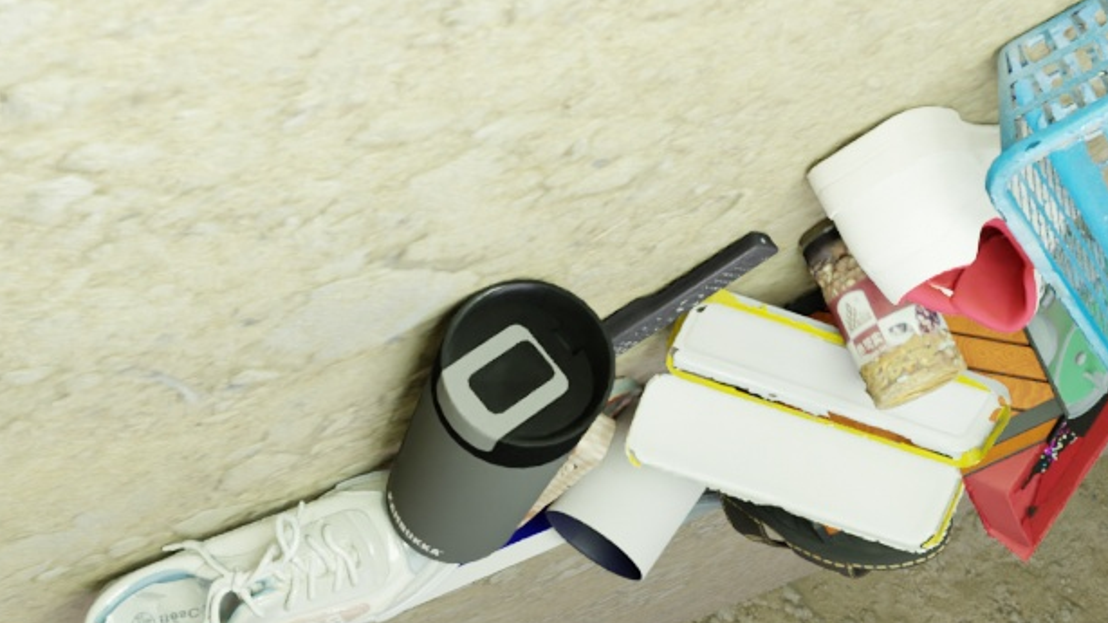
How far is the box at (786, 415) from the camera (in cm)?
98.2
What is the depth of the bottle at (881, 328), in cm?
92.1
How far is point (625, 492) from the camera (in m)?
1.085
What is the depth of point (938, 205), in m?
0.829
